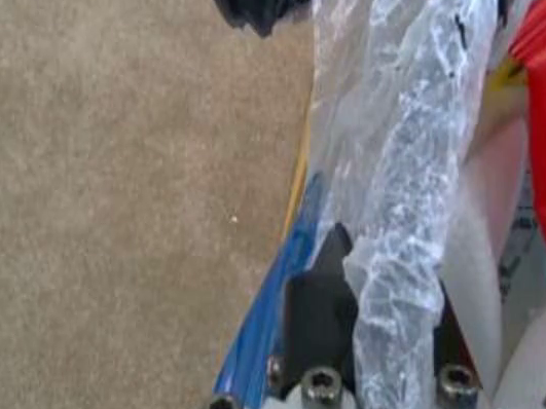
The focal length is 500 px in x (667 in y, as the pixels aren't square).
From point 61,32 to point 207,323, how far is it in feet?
1.097

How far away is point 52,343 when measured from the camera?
1.413 feet

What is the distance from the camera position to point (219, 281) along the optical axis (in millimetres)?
488

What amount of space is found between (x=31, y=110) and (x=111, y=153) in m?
0.090

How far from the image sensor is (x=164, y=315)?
461 millimetres

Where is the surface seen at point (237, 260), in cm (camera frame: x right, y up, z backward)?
(-3.5, -4.3, -50.3)

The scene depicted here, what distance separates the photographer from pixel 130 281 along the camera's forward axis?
47.3 centimetres

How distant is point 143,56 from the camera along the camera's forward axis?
0.626 meters

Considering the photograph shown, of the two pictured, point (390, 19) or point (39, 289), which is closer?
point (390, 19)

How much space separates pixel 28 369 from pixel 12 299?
5.4 centimetres

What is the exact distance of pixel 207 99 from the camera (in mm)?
609

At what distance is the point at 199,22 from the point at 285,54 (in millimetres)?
114

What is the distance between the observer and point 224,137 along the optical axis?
0.584m

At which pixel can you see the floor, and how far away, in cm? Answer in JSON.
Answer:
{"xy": [24, 201], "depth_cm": 49.4}

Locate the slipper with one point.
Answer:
[473,274]

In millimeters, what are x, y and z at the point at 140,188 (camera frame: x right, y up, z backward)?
(-134, 11, -528)

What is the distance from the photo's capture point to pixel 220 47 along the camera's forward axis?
0.660m

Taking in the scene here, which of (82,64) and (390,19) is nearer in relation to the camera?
(390,19)

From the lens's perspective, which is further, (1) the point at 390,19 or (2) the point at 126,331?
(2) the point at 126,331
